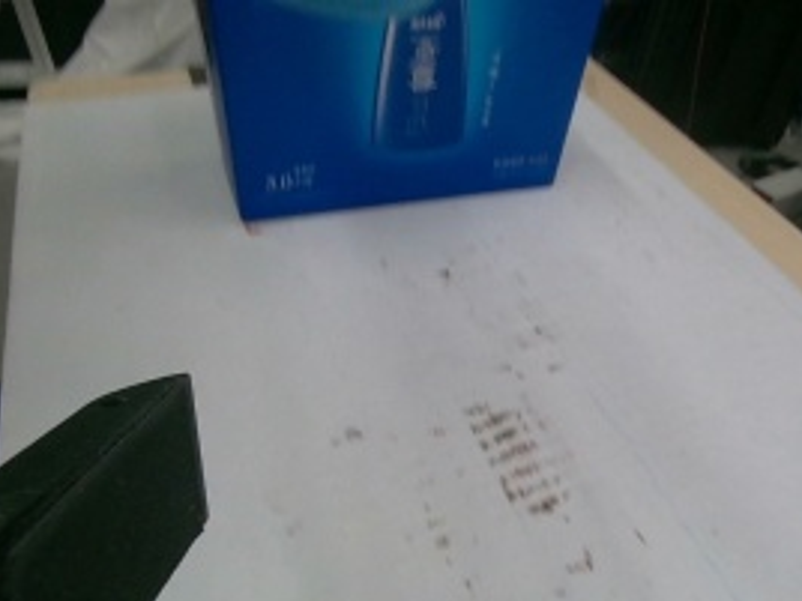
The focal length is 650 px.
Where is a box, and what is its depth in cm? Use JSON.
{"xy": [393, 100], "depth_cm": 42.3}
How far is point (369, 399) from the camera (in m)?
0.353
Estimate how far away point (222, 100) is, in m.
0.390
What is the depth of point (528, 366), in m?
0.384
